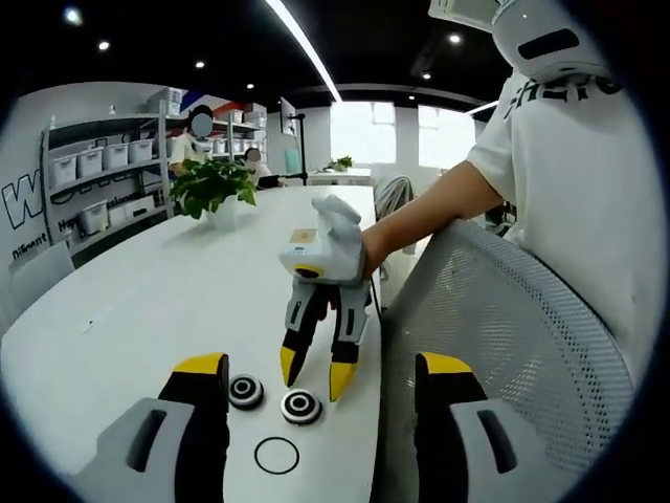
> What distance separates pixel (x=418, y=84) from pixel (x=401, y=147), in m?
Straight-line distance, pixel (x=418, y=84) to pixel (x=401, y=147): 1.82 m.
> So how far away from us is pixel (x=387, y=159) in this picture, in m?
The camera sees pixel (x=387, y=159) at a depth of 5.20 m.
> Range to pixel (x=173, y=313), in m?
Pixel (x=173, y=313) sits 0.33 m from the camera.
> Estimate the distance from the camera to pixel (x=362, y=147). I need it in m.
The distance between the camera and pixel (x=362, y=147) comes out to 5.17 m.
